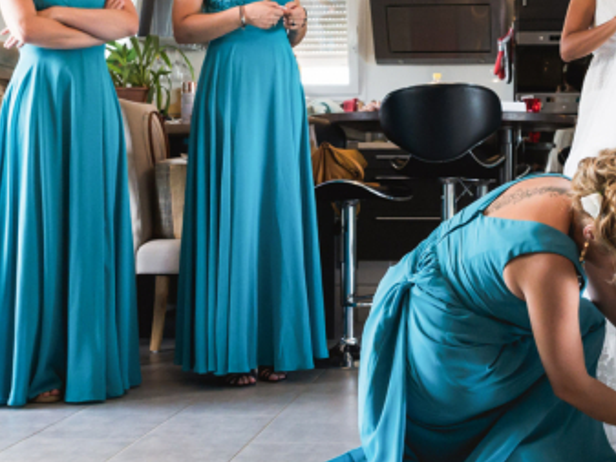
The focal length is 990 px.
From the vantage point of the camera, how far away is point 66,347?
317 cm

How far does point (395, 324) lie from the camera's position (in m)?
2.14

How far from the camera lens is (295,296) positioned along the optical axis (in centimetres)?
339

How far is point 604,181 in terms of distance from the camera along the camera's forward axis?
1.81 metres

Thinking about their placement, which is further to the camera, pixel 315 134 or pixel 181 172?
pixel 315 134

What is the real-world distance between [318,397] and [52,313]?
0.87 meters

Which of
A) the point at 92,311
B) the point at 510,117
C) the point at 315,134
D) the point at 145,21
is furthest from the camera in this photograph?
the point at 145,21

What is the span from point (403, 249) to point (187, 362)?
3.50 metres

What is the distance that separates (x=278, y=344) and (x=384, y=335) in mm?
1317

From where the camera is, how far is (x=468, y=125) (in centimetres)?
355

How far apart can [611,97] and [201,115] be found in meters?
1.42

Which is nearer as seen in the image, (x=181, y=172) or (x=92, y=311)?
(x=92, y=311)

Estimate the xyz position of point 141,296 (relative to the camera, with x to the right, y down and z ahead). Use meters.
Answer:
(-0.76, 0.30, 4.63)

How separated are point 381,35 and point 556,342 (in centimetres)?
618

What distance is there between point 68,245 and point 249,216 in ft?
1.92

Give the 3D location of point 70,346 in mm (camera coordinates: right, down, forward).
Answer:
(-731, 352, 3118)

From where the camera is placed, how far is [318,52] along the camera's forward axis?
801cm

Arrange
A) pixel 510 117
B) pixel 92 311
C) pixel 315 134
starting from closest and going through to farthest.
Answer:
pixel 92 311, pixel 510 117, pixel 315 134

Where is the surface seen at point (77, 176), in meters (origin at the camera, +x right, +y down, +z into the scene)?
(-0.72, -0.17, 3.11)

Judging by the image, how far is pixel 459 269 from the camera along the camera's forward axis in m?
2.00

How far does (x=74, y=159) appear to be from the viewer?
3104 millimetres

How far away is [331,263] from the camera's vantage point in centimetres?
394

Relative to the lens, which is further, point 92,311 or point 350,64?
point 350,64
